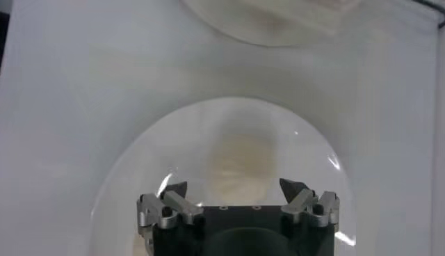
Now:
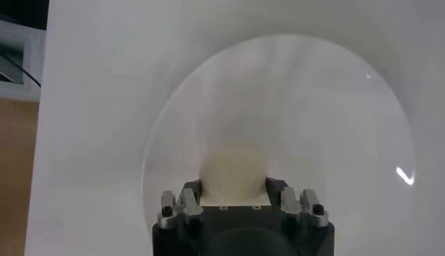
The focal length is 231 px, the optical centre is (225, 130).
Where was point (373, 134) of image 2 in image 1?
[323, 184]
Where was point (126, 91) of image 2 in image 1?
[73, 158]
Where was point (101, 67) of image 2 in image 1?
[45, 135]
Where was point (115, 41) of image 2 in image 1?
[61, 109]
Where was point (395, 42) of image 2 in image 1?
[336, 96]
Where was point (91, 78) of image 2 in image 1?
[34, 147]
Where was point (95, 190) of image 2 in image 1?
out of view
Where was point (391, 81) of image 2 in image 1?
[336, 131]
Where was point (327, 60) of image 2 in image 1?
[274, 118]
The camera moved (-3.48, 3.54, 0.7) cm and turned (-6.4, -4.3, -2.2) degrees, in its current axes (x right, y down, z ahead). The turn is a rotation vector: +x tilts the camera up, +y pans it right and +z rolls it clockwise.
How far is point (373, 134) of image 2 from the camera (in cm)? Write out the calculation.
In image 1: (323, 184)
Lens distortion: small
With the camera's turn undone = (323, 184) rotated by (6.4, 4.3, 2.2) degrees = (340, 163)
Parallax in x = 340 − 373 = -33 px
Pixels from centre = 340 − 225 = 115 px
Depth = (focal length × move right − pixels from centre × move ahead) / parallax = (231 × (-3.48) − 115 × 0.7) / (-33) = (-803.88 − 80.5) / (-33) = -884.38 / (-33) = 26.8 cm
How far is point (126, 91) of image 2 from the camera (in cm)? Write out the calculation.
In image 1: (73, 158)
Lens distortion: small
With the camera's turn undone = (73, 158) rotated by (6.4, 4.3, 2.2) degrees = (97, 126)
Parallax in y = 126 − 91 = 35 px
Pixels from centre = 126 − 130 = -4 px
Depth = (focal length × move down − pixels from centre × move ahead) / parallax = (231 × 3.54 − (-4) × 0.7) / 35 = (817.74 − (-2.8)) / 35 = 820.54 / 35 = 23.4 cm
